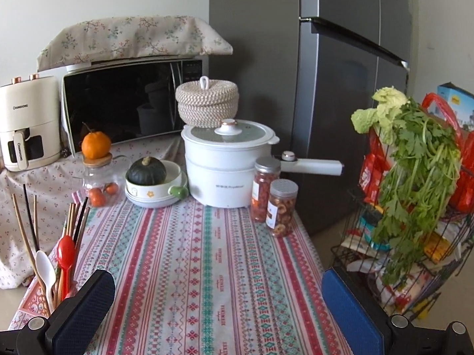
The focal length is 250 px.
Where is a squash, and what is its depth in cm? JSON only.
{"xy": [146, 172], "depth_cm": 60.1}
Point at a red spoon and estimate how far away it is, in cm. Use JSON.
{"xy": [65, 246], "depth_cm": 26.1}
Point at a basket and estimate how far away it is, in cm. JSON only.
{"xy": [206, 102], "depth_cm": 56.9}
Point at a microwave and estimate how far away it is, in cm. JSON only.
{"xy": [126, 100], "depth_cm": 67.5}
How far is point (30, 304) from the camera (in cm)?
24.9
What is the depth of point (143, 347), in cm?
30.7
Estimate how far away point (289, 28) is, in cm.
60.2
